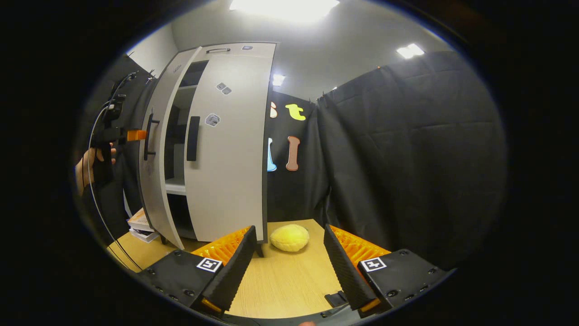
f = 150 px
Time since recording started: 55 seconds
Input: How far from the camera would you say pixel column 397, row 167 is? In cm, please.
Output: Depth: 69.0cm.
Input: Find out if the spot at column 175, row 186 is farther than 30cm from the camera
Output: Yes.
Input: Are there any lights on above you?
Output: Yes, there are bright lights on the ceiling.
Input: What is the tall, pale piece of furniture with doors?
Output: A cabinet
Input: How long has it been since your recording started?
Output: 55 seconds
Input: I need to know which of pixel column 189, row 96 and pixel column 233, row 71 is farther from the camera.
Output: Pixel column 189, row 96 is further.
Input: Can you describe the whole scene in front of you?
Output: A pale cabinet with dark handles stands on a light wooden surface, with a rounded yellow object sitting near it between my gripper's jaws. Black curtains hang behind, with a few colourful cut-out shapes on them. Bright lights shine from the ceiling above.
